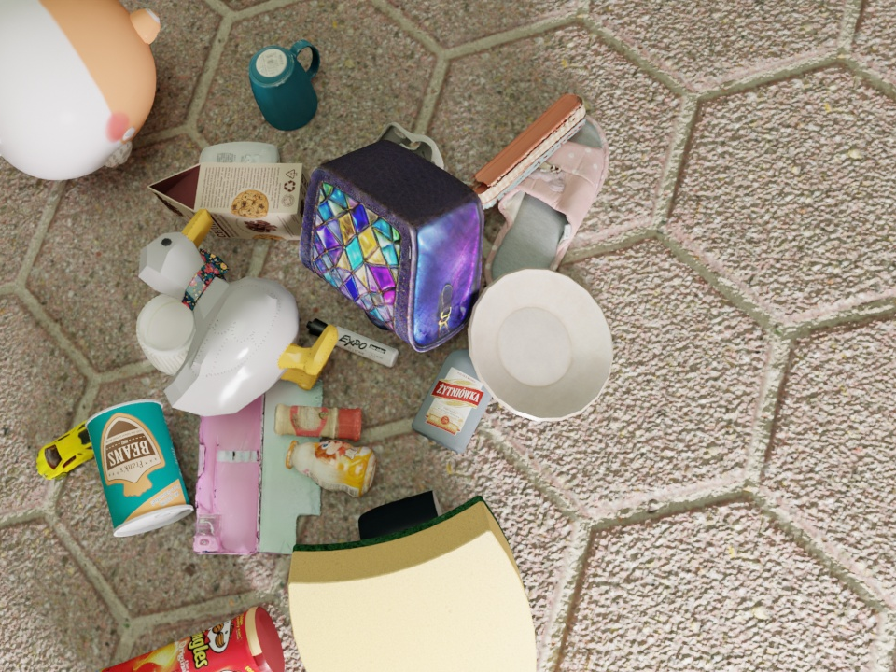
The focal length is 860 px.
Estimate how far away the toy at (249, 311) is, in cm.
105.2
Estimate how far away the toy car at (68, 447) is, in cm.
113.8
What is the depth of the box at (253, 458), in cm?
108.6
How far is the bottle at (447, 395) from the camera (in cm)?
105.5
